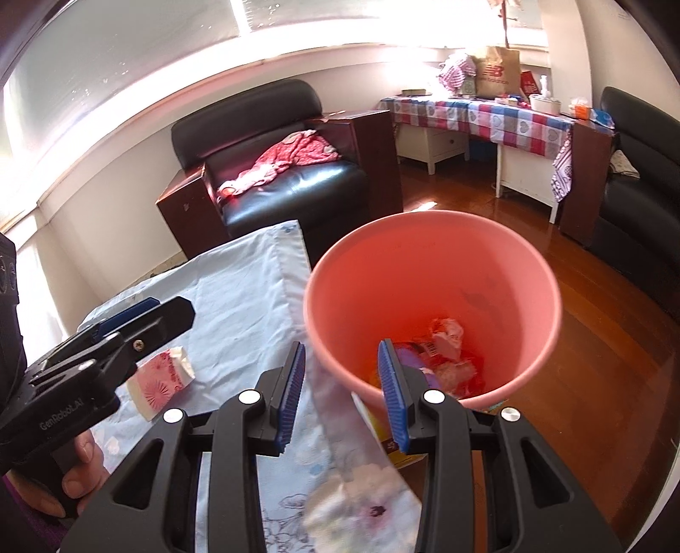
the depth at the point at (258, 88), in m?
Somewhere near 1.072 m.

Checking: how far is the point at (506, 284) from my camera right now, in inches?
Somewhere near 9.8 in.

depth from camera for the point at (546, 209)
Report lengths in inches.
About 41.3 in.

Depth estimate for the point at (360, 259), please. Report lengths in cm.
About 28.6 cm from the camera.

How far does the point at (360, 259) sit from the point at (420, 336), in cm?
It comes to 15.5 cm.

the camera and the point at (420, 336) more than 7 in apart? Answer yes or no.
yes

